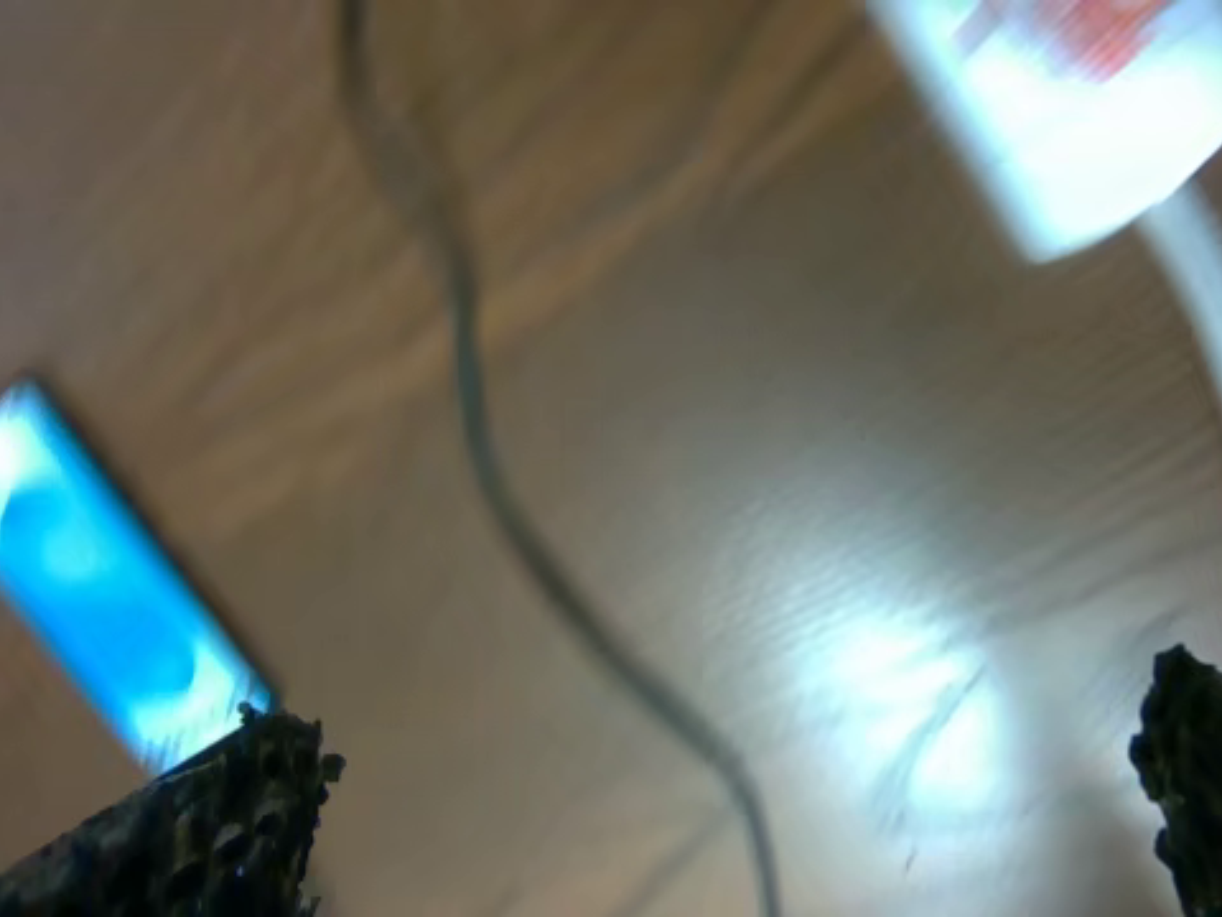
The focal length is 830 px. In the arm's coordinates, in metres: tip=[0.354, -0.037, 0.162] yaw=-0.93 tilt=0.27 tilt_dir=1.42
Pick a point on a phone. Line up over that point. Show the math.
Phone: at (26, 500)
Spot straight below the gripper: (804, 435)
Error right in the image ≈ -0.304 m
Error up in the image ≈ -0.040 m
Image right, in the arm's axes = (cos(yaw), sin(yaw)) = (cos(-0.93), sin(-0.93)) = (0.598, -0.802)
Image up, in the arm's axes = (-sin(yaw), cos(yaw)) = (0.802, 0.598)
Move = error right × image right + error up × image up = -0.304 × (0.598, -0.802) + (-0.040) × (0.802, 0.598) = (-0.214, 0.220) m
Target = tip + move = (0.354, -0.037) + (-0.214, 0.220) = (0.140, 0.183) m
Distance to move = √((-0.214)² + 0.220²) = 0.307 m
Lined up before moving (within 0.02 m)? 0.307 ≥ 0.02, so no
